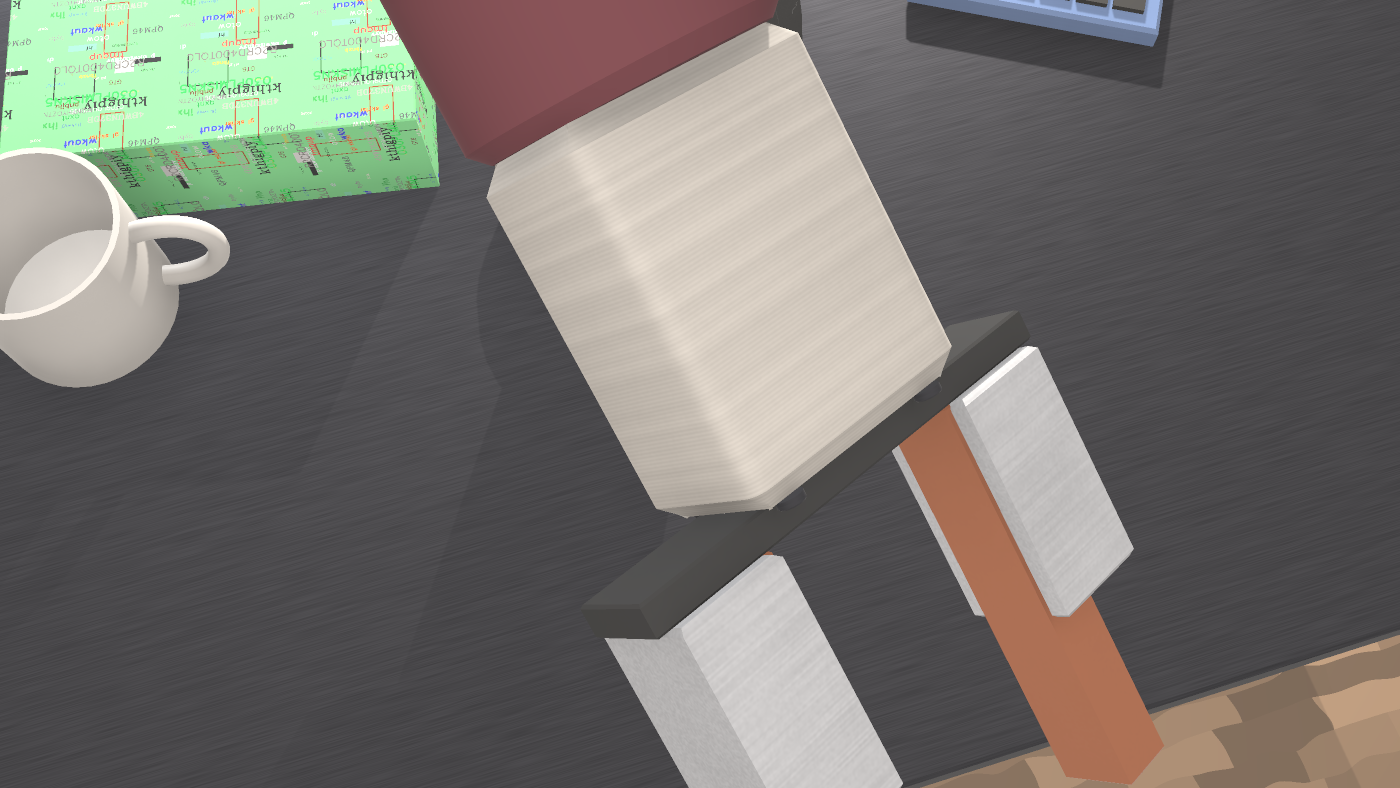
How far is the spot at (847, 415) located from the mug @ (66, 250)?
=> 604 mm
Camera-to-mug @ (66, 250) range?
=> 720 mm
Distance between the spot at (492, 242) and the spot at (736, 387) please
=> 528 mm
